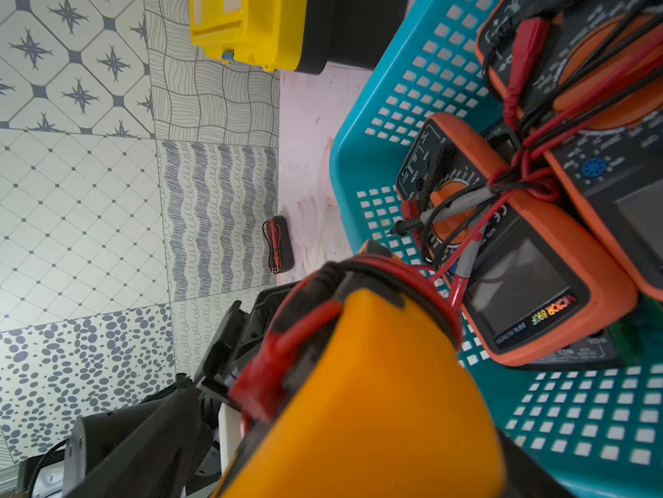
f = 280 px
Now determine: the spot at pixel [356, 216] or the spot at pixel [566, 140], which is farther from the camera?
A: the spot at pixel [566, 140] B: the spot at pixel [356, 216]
B
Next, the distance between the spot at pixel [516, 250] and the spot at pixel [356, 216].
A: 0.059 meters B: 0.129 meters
B
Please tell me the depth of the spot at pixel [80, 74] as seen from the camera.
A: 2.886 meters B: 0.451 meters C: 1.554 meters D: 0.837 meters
B
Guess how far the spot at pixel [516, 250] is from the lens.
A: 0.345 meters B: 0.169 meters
B
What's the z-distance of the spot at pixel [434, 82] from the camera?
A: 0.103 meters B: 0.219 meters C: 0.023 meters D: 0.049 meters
B
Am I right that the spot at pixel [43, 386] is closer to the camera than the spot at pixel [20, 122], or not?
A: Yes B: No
B
